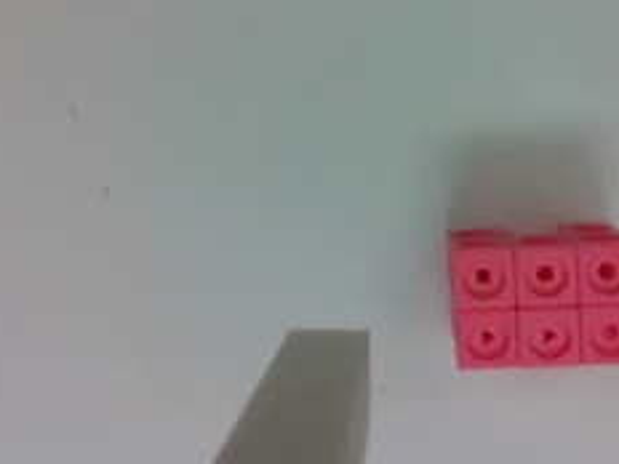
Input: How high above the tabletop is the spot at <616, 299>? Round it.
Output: 4 centimeters
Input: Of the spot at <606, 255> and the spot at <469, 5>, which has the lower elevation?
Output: the spot at <469, 5>
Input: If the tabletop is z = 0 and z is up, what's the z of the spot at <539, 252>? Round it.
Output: 4 centimeters
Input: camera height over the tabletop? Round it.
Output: 29 centimeters
